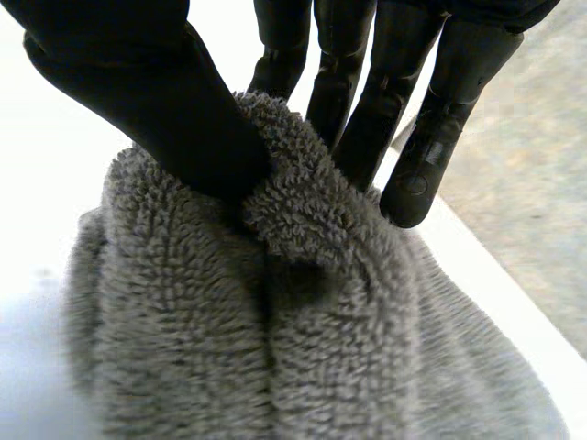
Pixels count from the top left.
Work out whether pixel (457, 262) or pixel (459, 235) is the more distant one.
pixel (459, 235)
How far is pixel (503, 300) from where the picture was taken (cm)? Number only.
49.4
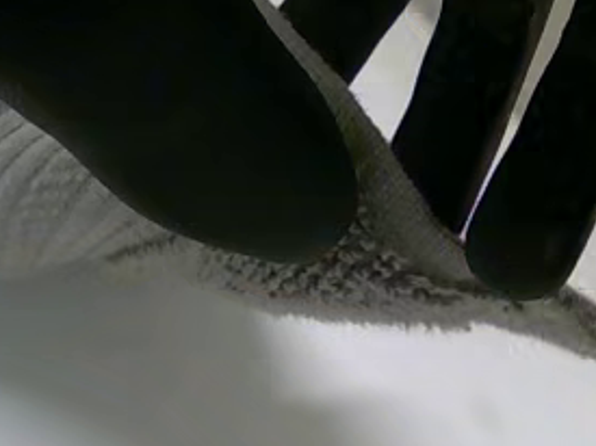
Work out whether pixel (232, 442) or pixel (527, 403) is the more distant one.
pixel (527, 403)
How far is pixel (391, 113) from where the picture was taken (cm)? Number only.
54.8
